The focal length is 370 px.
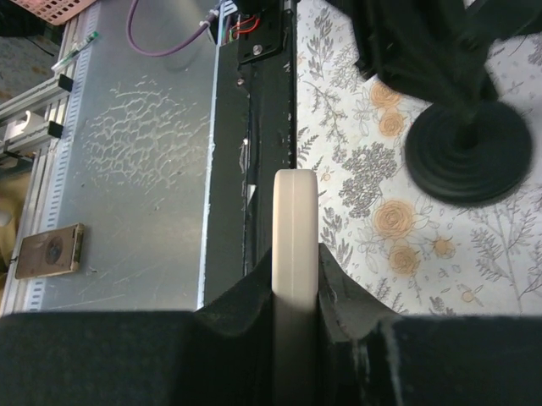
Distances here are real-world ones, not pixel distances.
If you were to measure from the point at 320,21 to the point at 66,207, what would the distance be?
521 mm

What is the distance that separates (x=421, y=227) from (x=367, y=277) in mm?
72

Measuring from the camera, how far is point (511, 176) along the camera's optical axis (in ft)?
0.941

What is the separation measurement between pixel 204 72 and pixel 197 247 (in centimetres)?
27.3

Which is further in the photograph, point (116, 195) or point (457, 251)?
point (116, 195)

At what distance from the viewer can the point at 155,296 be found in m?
0.494

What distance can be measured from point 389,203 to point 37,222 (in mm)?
643

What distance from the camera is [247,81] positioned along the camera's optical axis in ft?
1.690

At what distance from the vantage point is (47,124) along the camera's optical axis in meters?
0.732

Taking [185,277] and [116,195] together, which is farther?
[116,195]

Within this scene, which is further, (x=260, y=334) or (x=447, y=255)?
(x=447, y=255)

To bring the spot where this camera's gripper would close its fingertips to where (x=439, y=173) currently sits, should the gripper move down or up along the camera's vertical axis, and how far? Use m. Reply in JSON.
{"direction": "up", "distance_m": 0.046}

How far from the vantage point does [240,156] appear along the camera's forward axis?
480 mm

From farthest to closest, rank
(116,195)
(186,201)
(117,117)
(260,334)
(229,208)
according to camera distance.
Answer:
(117,117) > (116,195) > (186,201) > (229,208) > (260,334)

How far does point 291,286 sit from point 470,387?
0.210 feet

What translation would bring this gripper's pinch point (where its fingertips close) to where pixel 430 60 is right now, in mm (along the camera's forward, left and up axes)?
(90, -96, 116)

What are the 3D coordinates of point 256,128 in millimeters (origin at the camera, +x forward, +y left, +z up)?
(485, 19, 98)

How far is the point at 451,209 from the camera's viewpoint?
331 millimetres

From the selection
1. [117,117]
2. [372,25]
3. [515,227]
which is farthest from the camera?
[117,117]

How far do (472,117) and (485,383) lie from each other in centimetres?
27.5

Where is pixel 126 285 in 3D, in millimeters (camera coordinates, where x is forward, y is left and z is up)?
(528, 201, -116)

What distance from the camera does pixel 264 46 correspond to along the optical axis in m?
0.508

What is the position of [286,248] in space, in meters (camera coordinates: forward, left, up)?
(0.092, -0.004, -0.011)

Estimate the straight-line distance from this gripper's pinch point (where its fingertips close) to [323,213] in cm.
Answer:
25.7

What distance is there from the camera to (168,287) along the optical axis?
48.6 cm

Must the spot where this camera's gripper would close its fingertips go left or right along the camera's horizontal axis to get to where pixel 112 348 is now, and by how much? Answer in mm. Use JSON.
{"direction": "left", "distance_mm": 26}

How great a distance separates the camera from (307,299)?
9.1cm
